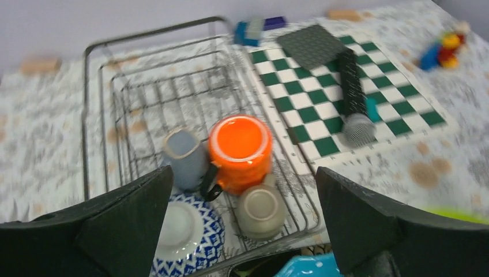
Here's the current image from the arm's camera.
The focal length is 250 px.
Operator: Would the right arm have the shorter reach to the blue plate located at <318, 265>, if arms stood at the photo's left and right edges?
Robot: yes
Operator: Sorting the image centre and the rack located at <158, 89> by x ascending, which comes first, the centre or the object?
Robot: the object
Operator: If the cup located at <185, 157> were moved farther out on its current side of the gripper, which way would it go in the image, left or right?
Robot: left
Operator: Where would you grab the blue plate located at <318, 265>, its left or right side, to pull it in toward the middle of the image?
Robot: left
